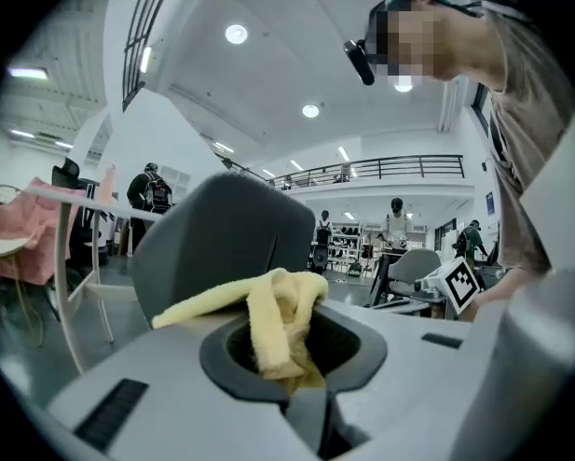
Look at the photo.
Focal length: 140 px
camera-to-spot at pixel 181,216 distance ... 17.0 centimetres
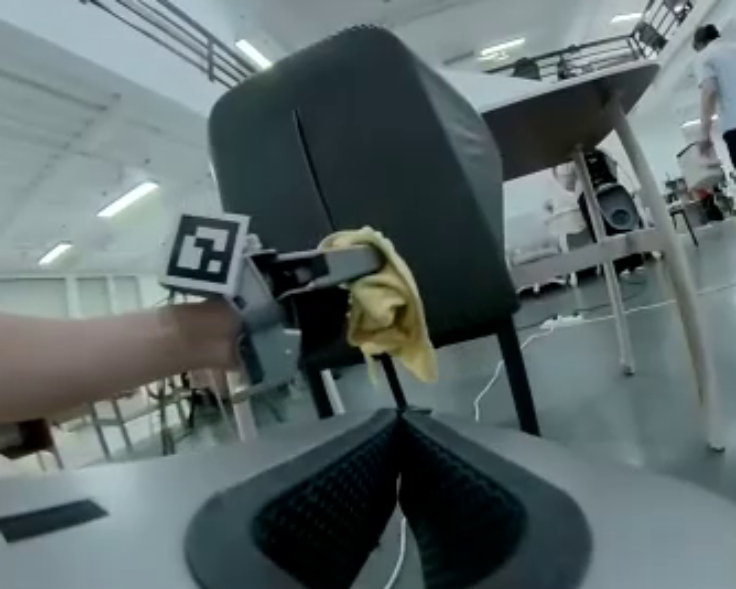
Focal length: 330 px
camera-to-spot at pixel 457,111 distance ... 37.9 centimetres
